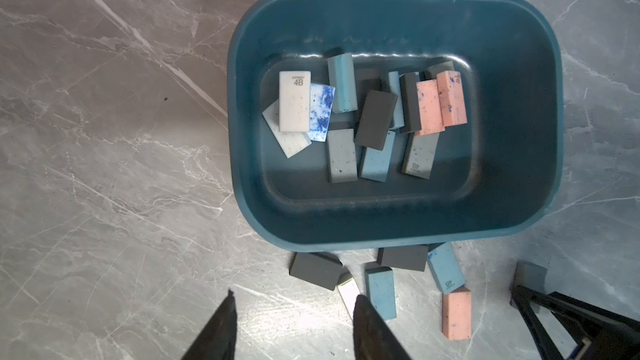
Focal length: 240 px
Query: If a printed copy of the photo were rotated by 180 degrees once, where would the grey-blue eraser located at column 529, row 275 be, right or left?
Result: left
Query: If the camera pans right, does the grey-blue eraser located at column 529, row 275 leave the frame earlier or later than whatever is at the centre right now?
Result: later
